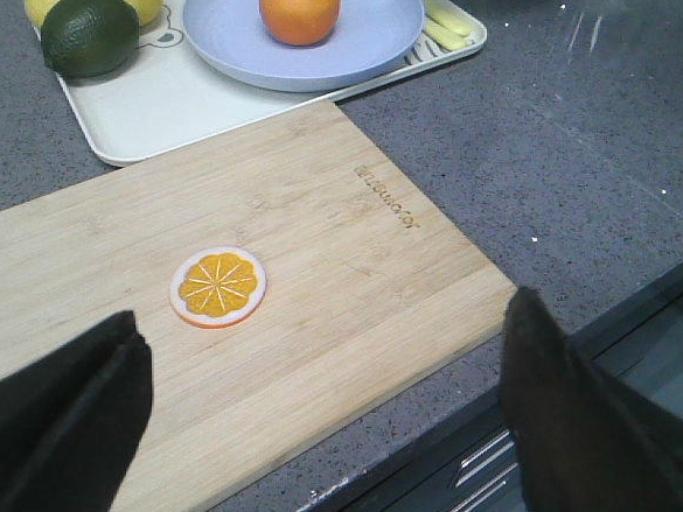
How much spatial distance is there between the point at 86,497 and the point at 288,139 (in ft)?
1.225

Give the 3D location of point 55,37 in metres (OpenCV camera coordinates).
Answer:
(-0.231, -0.176, 0.458)

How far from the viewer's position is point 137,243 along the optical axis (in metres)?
0.368

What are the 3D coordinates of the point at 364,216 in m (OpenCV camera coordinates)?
(0.016, -0.027, 0.389)

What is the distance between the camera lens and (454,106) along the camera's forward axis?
0.487m

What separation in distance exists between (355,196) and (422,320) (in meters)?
0.107

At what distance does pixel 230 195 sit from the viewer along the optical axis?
0.399 m

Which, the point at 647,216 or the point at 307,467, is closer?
the point at 307,467

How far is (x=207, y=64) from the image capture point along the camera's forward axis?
1.698 ft

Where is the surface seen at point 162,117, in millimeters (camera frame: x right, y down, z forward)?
(-147, -115, 469)

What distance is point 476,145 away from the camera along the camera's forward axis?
1.495 feet

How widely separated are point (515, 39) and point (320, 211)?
307 mm

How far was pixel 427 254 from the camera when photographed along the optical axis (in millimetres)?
368

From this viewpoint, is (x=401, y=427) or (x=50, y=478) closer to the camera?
(x=50, y=478)

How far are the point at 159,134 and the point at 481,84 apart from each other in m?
0.282

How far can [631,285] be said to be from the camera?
372mm

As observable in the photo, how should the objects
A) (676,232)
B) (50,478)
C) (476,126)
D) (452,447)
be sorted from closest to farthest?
(50,478), (452,447), (676,232), (476,126)

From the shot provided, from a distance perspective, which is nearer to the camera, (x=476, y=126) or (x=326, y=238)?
(x=326, y=238)

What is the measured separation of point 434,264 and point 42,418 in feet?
0.999

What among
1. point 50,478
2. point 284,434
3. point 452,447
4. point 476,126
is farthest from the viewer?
point 476,126

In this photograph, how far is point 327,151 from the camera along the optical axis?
1.413 feet

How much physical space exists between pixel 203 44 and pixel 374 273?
0.297 m

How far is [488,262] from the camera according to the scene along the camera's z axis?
36.4 centimetres
